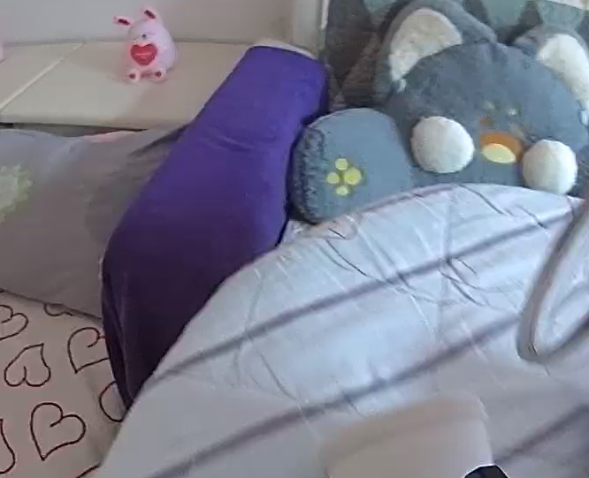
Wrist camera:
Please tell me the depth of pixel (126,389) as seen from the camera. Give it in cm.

about 67.8 cm

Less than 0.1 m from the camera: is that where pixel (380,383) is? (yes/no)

no

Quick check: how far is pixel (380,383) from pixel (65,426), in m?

about 0.587 m

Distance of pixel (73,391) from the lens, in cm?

about 73.5 cm

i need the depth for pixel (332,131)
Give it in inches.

about 32.1 in

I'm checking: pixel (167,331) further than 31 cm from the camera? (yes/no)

yes

